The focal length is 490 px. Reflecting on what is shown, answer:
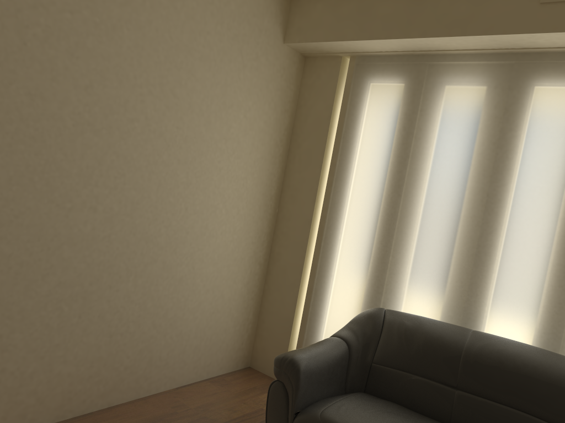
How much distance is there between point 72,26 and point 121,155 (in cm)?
71

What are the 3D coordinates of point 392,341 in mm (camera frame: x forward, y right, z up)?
(2931, 659, -782)

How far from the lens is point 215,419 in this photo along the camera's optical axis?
3103mm

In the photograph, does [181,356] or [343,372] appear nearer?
[343,372]

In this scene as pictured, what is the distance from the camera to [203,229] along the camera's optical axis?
3392 mm

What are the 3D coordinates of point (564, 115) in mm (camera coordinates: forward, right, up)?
(2804, 1617, 549)

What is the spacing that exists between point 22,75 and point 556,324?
121 inches

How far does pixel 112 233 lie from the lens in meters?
2.83

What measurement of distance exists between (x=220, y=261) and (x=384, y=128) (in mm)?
1522

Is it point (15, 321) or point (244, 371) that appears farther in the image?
point (244, 371)

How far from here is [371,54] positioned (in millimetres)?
3568

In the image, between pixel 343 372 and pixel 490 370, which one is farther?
pixel 343 372

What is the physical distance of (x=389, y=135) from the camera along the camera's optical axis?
345 centimetres

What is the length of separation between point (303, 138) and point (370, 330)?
1.63 metres

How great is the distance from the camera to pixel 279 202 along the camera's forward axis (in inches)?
158

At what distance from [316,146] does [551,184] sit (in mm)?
1669

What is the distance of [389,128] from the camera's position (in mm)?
3451

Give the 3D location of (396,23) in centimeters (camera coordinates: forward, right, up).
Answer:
(316, 74, 121)

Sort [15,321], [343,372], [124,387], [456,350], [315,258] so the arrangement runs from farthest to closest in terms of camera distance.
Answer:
[315,258] → [124,387] → [343,372] → [456,350] → [15,321]

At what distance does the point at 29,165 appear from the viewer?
94.1 inches

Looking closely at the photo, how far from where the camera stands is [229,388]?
11.8 ft

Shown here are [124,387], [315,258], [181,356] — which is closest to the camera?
[124,387]

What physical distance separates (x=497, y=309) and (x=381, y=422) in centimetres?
106
